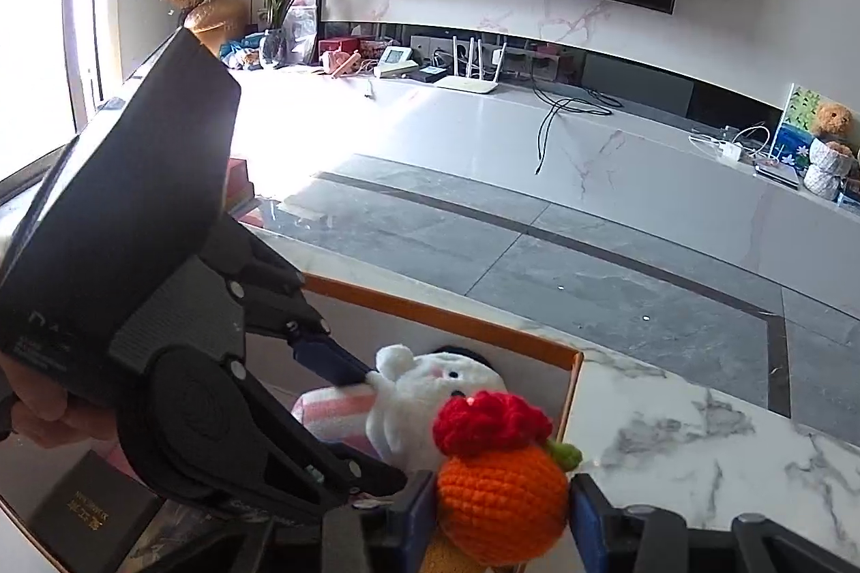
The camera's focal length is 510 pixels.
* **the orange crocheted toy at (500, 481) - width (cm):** 3.4
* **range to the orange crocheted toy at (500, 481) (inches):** 5.0
